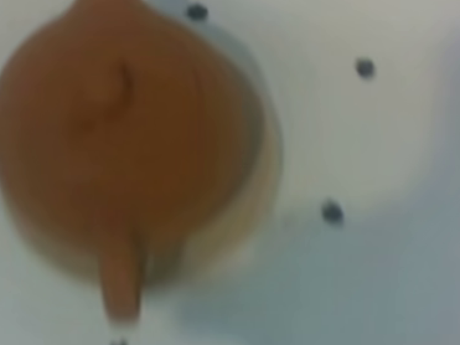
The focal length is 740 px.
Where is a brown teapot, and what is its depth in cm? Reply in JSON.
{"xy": [119, 140], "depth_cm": 22.7}
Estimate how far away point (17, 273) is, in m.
0.294
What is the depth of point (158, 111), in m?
0.229
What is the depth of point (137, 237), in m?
0.236
